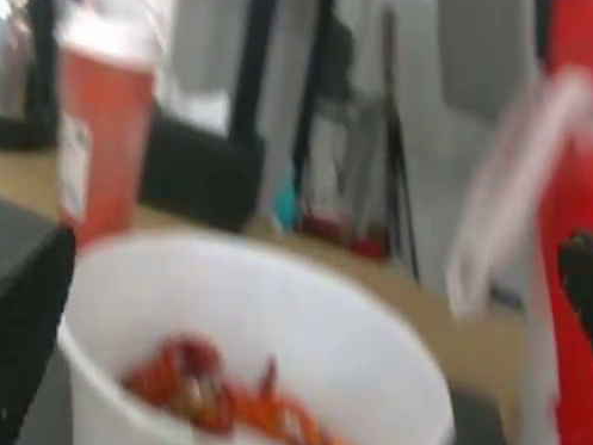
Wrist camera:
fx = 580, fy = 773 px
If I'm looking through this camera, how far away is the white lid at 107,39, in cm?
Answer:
45.7 centimeters.
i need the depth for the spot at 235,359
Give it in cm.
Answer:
Somewhere near 45.4 centimeters.
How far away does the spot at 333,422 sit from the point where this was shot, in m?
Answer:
Its depth is about 0.425 meters.
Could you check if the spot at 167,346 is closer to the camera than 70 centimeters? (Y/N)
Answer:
Y
